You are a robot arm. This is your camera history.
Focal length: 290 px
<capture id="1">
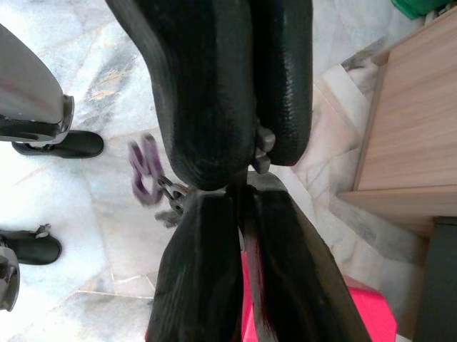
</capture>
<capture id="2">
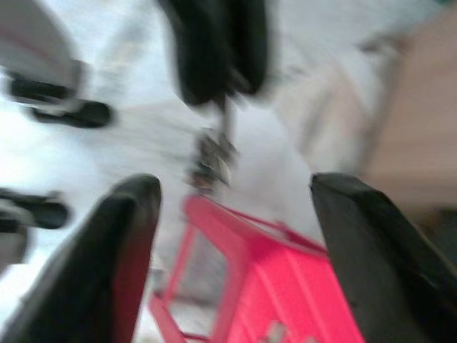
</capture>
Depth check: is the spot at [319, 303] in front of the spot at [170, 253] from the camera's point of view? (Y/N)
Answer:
Y
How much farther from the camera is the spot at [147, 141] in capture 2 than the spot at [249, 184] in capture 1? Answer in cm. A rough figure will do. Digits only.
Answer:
68
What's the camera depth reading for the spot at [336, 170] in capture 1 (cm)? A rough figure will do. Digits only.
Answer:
95
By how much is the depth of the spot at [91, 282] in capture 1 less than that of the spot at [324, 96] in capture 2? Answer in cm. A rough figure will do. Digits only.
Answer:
27
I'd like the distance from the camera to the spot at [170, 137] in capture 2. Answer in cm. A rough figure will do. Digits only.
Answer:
78
